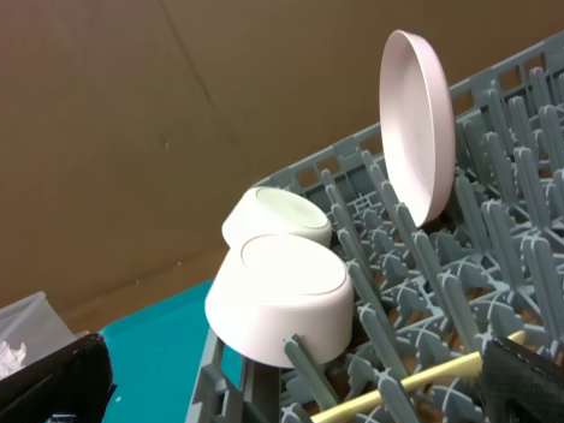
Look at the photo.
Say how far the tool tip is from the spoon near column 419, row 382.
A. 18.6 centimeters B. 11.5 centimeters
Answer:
A
